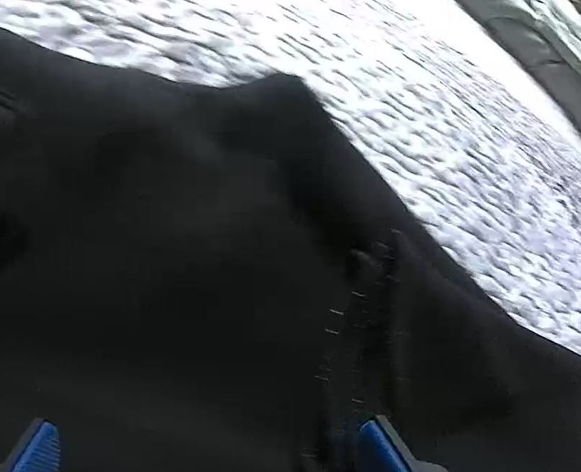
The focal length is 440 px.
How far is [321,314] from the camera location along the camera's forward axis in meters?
0.20

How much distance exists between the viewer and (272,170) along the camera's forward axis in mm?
211

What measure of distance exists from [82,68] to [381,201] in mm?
165

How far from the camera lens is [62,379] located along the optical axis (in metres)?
0.13

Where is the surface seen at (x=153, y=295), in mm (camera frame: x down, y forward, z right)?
(22, 162, -52)

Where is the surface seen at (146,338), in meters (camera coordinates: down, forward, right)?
(0.038, 0.154, -0.053)

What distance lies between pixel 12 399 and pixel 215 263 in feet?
0.32

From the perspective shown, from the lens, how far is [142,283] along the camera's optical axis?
160 millimetres

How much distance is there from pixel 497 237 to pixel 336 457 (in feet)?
0.85

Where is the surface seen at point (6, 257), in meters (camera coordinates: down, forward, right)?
(0.005, 0.132, -0.099)

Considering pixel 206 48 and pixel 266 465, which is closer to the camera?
pixel 266 465

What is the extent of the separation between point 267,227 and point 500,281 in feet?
0.73

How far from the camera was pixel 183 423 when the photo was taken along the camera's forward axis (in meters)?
0.15

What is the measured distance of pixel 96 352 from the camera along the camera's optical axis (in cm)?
13.9

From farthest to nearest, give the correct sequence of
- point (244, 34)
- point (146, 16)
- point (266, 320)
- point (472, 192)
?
point (472, 192), point (244, 34), point (146, 16), point (266, 320)

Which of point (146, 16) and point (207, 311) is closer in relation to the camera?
point (207, 311)

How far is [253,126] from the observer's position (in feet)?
0.70

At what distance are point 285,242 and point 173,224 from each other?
0.05 m

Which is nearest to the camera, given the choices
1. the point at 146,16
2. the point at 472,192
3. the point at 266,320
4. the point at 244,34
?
the point at 266,320

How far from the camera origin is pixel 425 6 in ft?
2.23

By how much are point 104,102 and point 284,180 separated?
0.09m

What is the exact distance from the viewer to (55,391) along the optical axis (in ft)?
0.41
